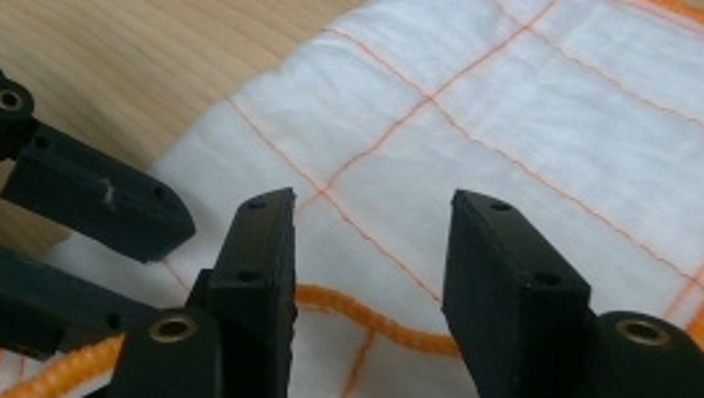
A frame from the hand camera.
Input: I'm wondering how far pixel (647, 370) is from pixel (235, 32). Give it in millimeters. Just the number.
Output: 180
Input: How much extra depth does pixel (257, 69) have over pixel (19, 201), in millimeters? Just the number.
Output: 73
Input: What depth does the camera see pixel (235, 32) at, in millimeters? Just the number.
Output: 207
Input: pixel (185, 77) or pixel (652, 127) nearer to camera
Output: pixel (652, 127)
